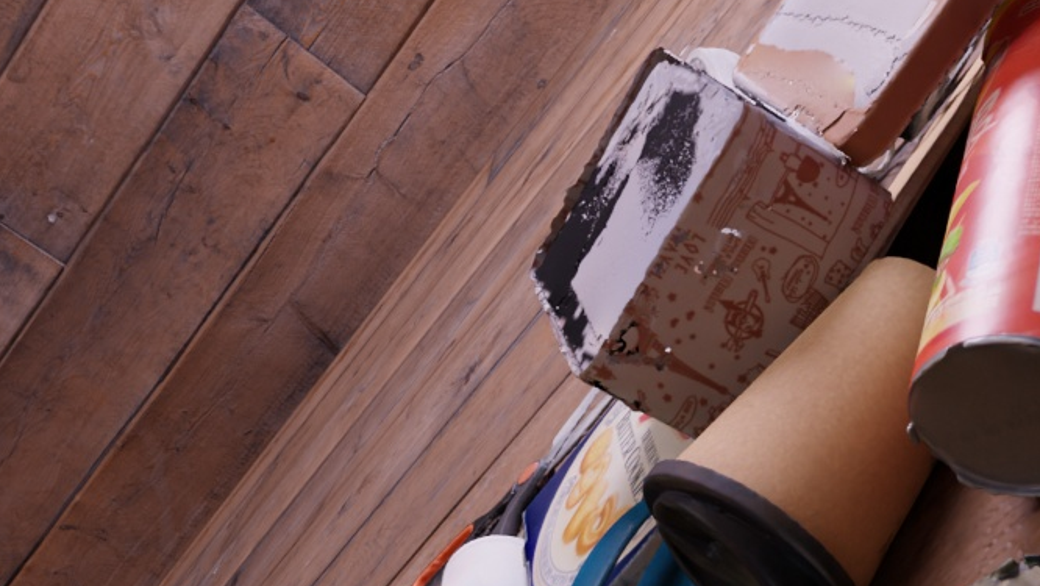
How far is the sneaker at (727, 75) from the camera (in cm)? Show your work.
Edges: (695, 48), (880, 254)
Real size across the view ≈ 15.3 cm
Size in the image = √((880 − 695)² + (254 − 48)²) = 277 px
Focal length ≈ 1430 px
Distance from the camera = focal length × real size / size in the image = 1430 × 15.3 / 277 = 79.0 cm
